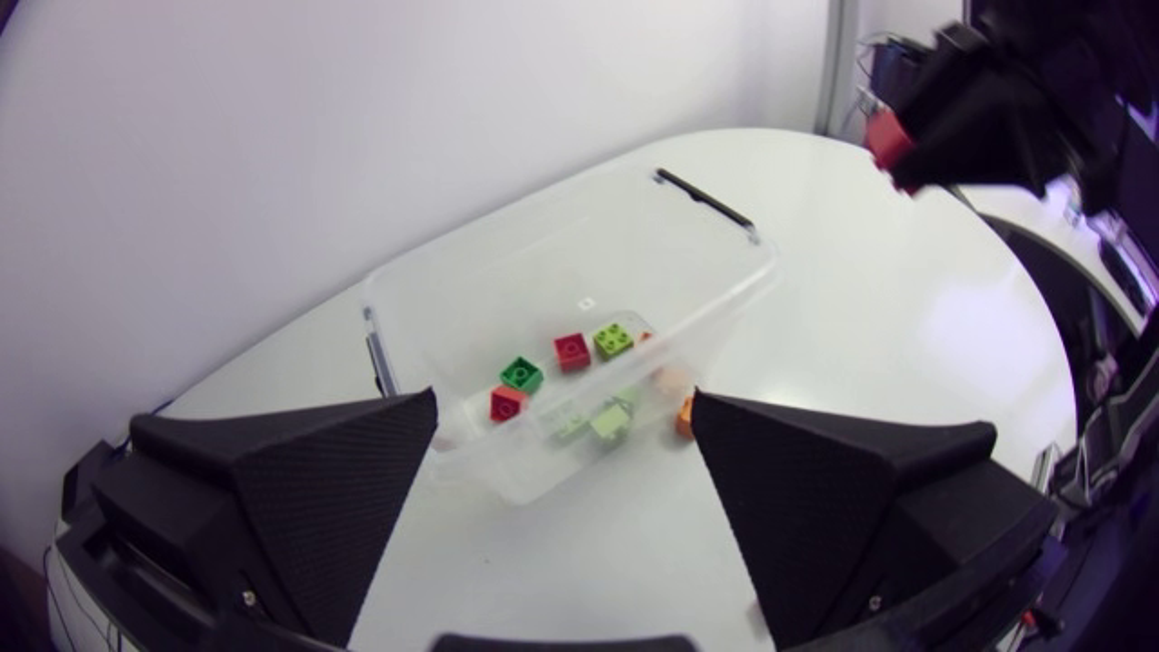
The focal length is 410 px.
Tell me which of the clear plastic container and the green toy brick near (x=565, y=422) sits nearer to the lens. The green toy brick
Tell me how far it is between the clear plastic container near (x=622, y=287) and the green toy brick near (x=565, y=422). Approximately 26.5 cm
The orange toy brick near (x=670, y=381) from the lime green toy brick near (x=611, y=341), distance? Approximately 11.5 cm
